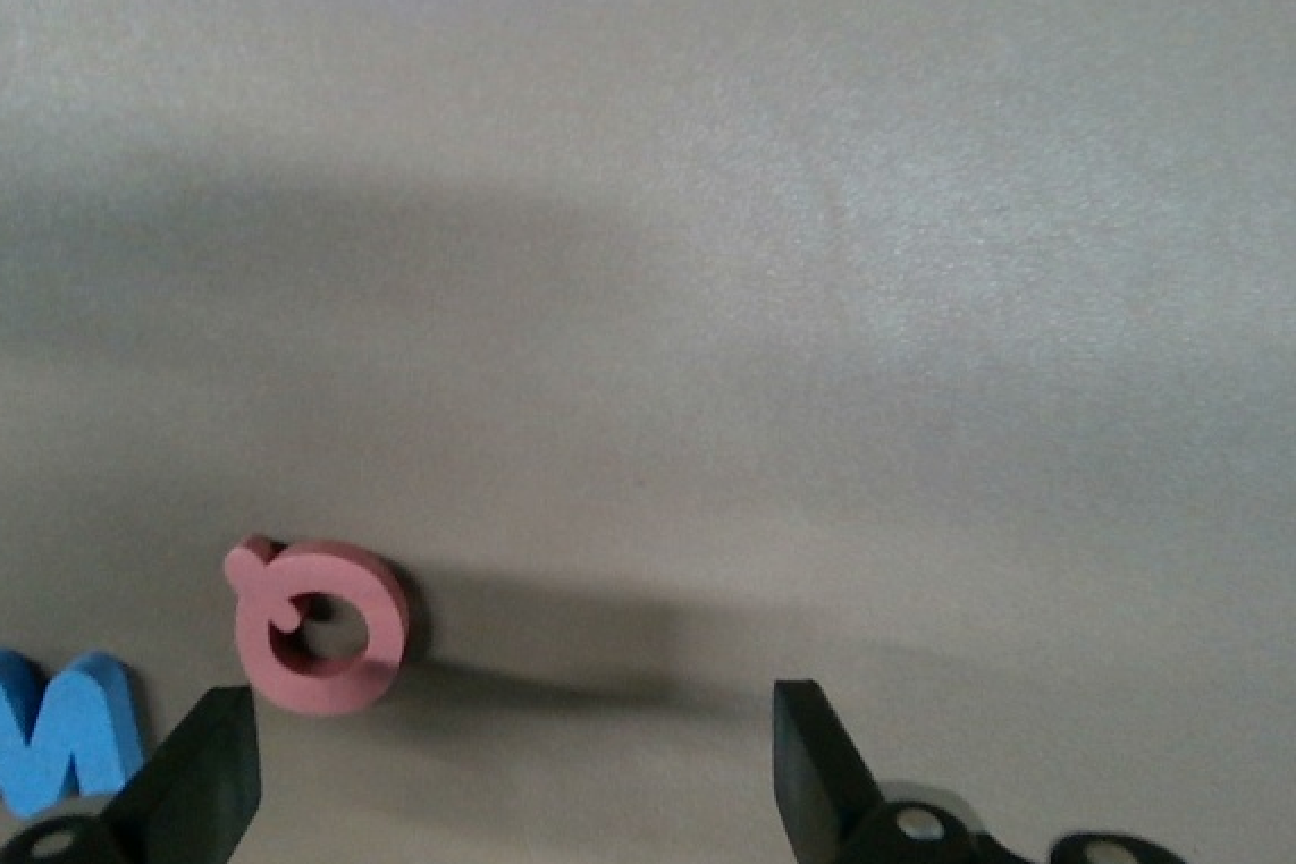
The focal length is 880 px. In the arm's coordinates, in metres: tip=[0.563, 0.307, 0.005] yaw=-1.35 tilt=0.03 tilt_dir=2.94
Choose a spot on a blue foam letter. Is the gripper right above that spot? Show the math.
Blue foam letter: at (37, 747)
Where the gripper would land: (520, 669)
Offset right in the picture ≈ -0.094 m
Offset up in the picture ≈ -0.012 m
Picture right, in the arm's axes = (cos(yaw), sin(yaw)) = (cos(-1.35), sin(-1.35)) = (0.219, -0.976)
Picture up, in the arm's axes = (-sin(yaw), cos(yaw)) = (0.976, 0.219)
Move = offset right × picture right + offset up × picture up = -0.094 × (0.219, -0.976) + (-0.012) × (0.976, 0.219) = (-0.032, 0.089) m
New position = tip + move = (0.563, 0.307) + (-0.032, 0.089) = (0.531, 0.396) m
Distance to move = √((-0.032)² + 0.089²) = 0.095 m
Lined up (within 0.02 m)? 0.095 ≥ 0.02, so no
